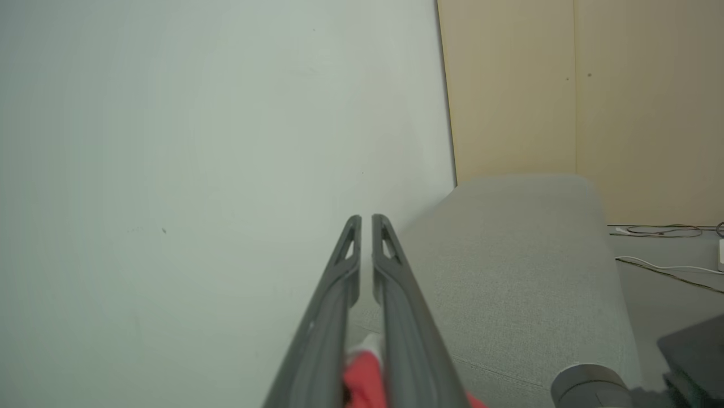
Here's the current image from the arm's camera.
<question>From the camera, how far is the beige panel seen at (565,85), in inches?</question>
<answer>Around 43.4 in</answer>
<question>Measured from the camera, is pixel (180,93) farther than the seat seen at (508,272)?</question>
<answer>No</answer>
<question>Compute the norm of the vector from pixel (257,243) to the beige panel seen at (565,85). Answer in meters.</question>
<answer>Around 1.287 m</answer>
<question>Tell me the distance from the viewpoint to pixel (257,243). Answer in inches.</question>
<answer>Around 22.8 in</answer>
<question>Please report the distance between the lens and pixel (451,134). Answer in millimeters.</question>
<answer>Around 1486 mm</answer>
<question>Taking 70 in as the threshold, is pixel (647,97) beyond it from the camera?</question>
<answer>No</answer>
